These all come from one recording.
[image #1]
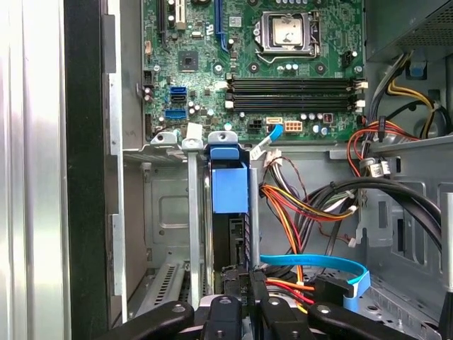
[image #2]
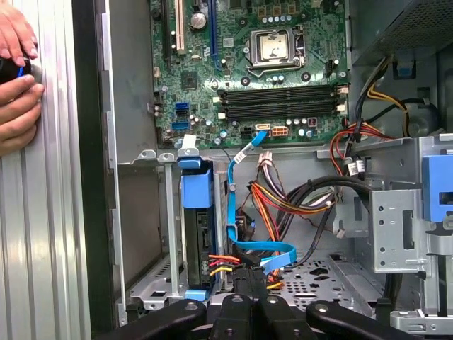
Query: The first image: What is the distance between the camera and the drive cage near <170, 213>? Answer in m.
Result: 0.321 meters
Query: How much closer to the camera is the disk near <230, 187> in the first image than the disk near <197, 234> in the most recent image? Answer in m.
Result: 0.062 meters
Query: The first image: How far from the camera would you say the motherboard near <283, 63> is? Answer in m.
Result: 0.313 meters
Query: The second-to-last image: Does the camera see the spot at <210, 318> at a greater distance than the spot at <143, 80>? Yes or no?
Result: No
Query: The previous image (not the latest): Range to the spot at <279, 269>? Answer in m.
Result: 0.258 meters
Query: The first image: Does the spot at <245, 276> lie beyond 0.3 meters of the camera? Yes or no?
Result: No
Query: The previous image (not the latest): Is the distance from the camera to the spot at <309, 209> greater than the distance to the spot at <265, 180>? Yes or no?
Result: No
